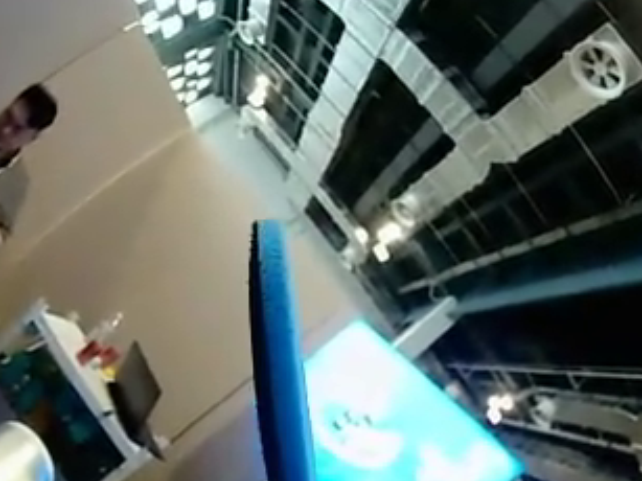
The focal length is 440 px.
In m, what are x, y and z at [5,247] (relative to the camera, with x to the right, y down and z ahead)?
(-1.868, -0.072, 2.169)

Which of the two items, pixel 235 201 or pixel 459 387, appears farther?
pixel 459 387

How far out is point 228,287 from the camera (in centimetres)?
232.8

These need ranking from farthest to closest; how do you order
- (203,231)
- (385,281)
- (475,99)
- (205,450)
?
(385,281)
(475,99)
(203,231)
(205,450)

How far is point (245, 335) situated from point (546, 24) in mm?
3780

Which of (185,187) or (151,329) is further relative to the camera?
(185,187)

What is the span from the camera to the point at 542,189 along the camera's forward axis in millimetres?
4745

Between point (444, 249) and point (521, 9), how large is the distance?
412.3 centimetres

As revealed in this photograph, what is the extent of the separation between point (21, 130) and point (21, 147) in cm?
11.0

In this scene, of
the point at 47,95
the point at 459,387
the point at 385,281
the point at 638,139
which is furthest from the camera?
the point at 385,281

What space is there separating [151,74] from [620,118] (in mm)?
3948

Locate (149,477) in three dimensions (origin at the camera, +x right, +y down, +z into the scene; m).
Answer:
(-0.849, 1.117, 1.808)

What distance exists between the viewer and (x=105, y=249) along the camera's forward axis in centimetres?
234.1

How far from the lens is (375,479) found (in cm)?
148.6

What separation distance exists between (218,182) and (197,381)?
3.776ft

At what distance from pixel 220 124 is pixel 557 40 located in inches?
237.10

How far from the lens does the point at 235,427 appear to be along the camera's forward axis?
79.08 inches

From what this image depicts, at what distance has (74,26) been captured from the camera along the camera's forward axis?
181.7 cm

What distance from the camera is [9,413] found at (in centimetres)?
72.6

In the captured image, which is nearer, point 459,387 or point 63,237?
point 63,237

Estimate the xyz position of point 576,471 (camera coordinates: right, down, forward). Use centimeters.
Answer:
(439.3, 360.2, 579.3)

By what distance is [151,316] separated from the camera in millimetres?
2222

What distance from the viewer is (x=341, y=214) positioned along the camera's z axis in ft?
25.58
